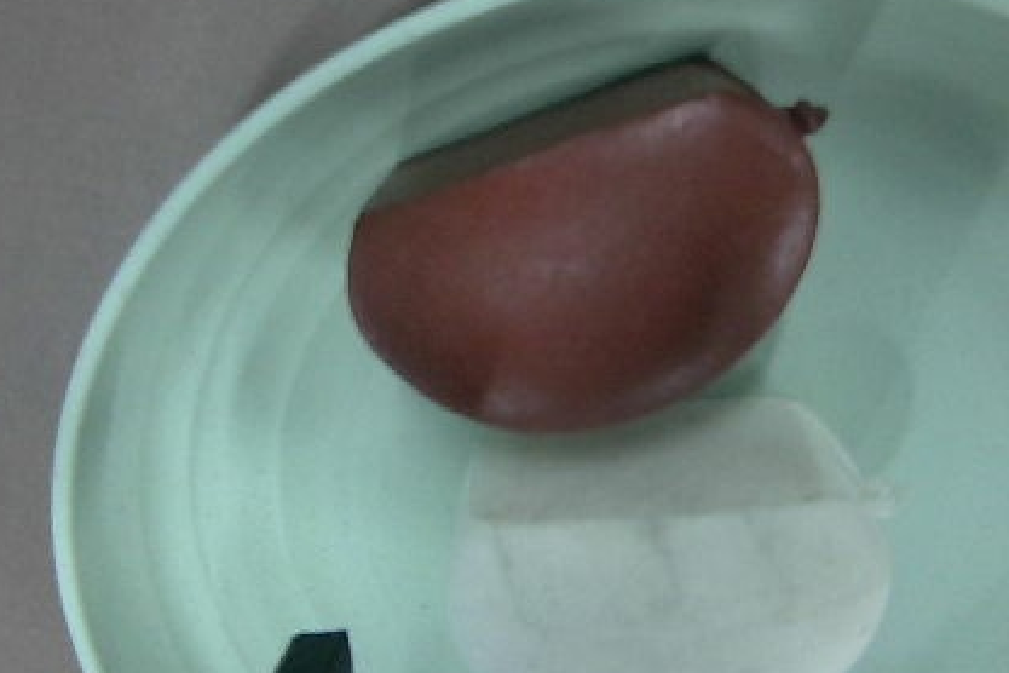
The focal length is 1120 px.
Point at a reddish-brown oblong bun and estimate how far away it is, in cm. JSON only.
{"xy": [567, 267], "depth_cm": 13.9}
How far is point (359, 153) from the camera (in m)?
0.161
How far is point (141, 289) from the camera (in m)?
0.154
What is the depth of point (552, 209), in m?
0.138
